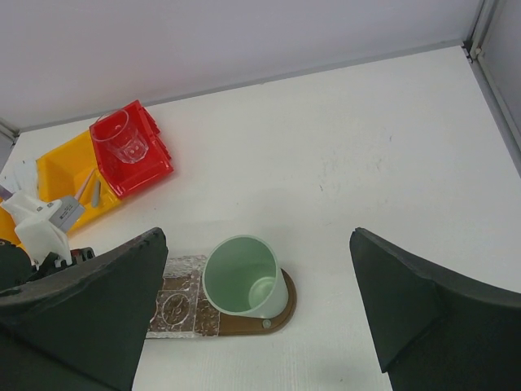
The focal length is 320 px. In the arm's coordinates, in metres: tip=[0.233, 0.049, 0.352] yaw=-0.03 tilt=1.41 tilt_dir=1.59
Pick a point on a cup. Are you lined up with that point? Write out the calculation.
Cup: at (242, 278)
Going straight down, the gripper lands at: (324, 329)
Error right in the image ≈ -0.098 m
Error up in the image ≈ 0.059 m
Image right, in the arm's axes = (cos(yaw), sin(yaw)) = (cos(-0.03), sin(-0.03)) = (1.000, -0.030)
Image up, in the arm's axes = (-sin(yaw), cos(yaw)) = (0.030, 1.000)
Move = error right × image right + error up × image up = -0.098 × (1.000, -0.030) + 0.059 × (0.030, 1.000) = (-0.096, 0.062) m
Goal = tip + move = (0.233, 0.049) + (-0.096, 0.062) = (0.137, 0.111) m
Length of the move = √((-0.096)² + 0.062²) = 0.114 m
Lined up (within 0.02 m)? 0.114 ≥ 0.02, so no
